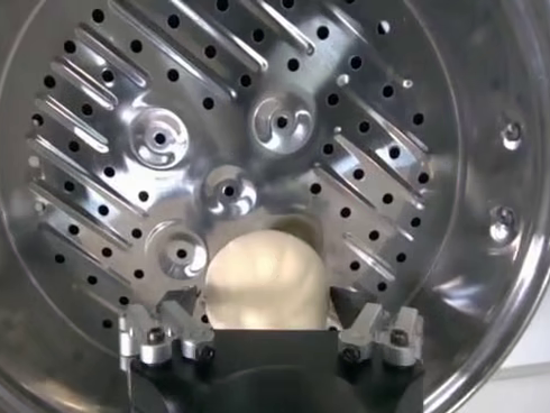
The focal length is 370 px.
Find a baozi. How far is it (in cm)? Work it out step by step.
Location: (266, 281)
Edges: (205, 280), (327, 280)
Apparent size = 327 - 205 = 122 px
Physical size: about 8.0 cm
Depth = focal length * physical size / apparent size = 370 * 8.0 / 122 = 24.3 cm
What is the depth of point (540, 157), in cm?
15.5
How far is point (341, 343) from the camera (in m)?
0.15
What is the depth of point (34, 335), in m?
0.21
